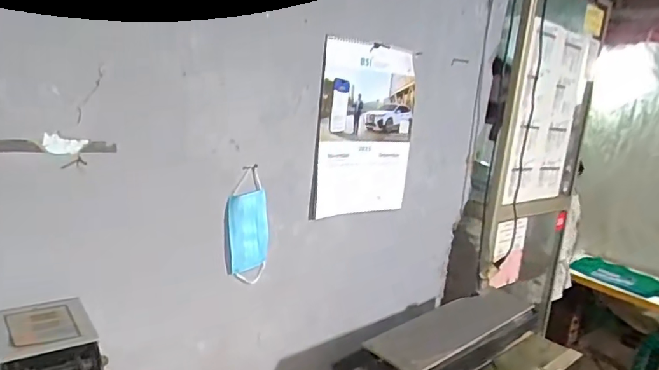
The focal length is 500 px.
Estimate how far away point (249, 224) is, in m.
1.054
